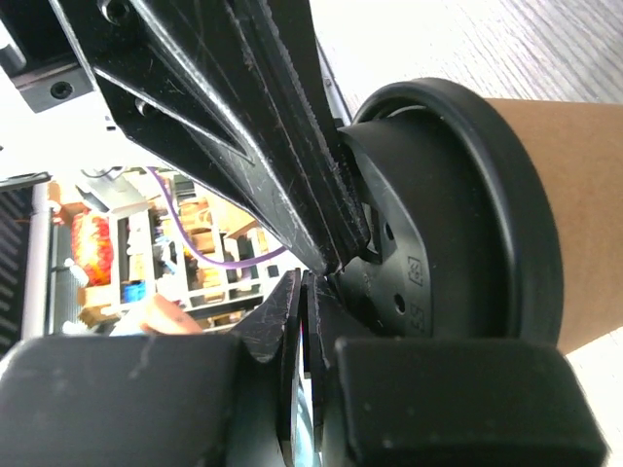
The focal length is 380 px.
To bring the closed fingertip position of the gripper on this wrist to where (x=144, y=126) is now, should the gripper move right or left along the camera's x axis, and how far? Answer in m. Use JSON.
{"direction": "left", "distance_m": 0.048}

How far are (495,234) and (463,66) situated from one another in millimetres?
160

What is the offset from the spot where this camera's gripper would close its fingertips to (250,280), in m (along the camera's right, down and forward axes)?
(-0.597, 0.440, 3.529)

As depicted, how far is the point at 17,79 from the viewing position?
0.10m

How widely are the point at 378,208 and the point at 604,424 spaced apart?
63 millimetres

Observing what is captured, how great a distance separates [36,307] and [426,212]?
4216 millimetres

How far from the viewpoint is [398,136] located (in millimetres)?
86

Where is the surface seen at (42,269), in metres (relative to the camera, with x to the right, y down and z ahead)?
(-2.541, 0.346, 3.542)

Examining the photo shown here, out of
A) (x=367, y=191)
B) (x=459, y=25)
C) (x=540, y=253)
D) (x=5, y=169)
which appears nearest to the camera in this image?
(x=540, y=253)

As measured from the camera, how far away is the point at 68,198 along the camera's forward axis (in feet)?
12.62

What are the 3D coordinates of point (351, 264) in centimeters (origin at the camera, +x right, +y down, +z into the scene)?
(1.2, 0.9, 11.5)

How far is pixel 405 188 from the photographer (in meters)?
0.08

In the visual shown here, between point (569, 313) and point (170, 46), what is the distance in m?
0.09

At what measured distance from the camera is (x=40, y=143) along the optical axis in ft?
1.08

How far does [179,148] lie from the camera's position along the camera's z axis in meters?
0.12

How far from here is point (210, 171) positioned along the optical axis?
0.371 ft

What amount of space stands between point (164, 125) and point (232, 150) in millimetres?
38

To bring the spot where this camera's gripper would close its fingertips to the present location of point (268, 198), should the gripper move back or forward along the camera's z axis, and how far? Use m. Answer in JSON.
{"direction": "back", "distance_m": 0.052}

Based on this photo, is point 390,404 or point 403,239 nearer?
point 390,404

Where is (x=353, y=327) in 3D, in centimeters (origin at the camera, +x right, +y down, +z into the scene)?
(0.9, 2.2, 8.8)

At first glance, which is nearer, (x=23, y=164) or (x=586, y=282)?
(x=586, y=282)

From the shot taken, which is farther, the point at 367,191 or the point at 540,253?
the point at 367,191

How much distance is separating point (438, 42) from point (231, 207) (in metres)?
1.30

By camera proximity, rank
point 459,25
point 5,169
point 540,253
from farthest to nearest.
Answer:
1. point 5,169
2. point 459,25
3. point 540,253

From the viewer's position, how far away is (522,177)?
0.236 feet

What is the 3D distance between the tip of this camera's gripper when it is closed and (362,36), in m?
0.24

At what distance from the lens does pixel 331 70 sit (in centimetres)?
37.8
